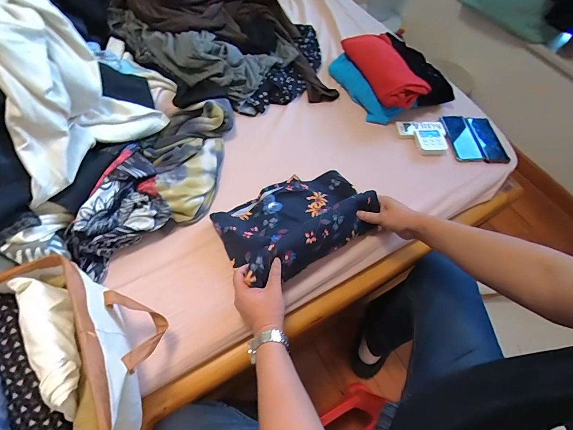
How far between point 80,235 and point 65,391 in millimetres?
281

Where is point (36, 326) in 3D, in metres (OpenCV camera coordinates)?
(-0.341, 0.153, 0.432)

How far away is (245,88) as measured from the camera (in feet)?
2.803

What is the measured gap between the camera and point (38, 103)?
20.32 inches

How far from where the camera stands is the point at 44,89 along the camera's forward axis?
1.685 feet

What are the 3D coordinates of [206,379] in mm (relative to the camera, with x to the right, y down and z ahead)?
(-151, 311, 599)

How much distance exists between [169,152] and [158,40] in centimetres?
34.4

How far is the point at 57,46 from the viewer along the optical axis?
0.555 meters

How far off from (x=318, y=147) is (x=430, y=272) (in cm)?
46.8

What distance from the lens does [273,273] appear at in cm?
57.3

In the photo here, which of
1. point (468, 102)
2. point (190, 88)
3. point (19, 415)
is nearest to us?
point (19, 415)

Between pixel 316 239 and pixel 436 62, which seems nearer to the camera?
pixel 316 239

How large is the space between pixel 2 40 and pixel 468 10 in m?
1.738

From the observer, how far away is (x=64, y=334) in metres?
0.447

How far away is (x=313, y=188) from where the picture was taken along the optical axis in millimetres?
761

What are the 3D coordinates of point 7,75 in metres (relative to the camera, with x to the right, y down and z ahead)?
(-0.423, -0.212, 0.480)

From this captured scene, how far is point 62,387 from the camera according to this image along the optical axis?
412mm

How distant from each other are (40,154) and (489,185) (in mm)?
970

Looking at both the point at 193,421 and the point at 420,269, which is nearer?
the point at 193,421

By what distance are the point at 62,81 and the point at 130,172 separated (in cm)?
19.1

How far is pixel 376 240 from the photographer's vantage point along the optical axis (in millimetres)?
709

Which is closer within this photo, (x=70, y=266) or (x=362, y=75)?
(x=70, y=266)

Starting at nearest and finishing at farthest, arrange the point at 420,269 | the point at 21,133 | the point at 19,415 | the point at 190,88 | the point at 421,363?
the point at 19,415 < the point at 21,133 < the point at 421,363 < the point at 420,269 < the point at 190,88
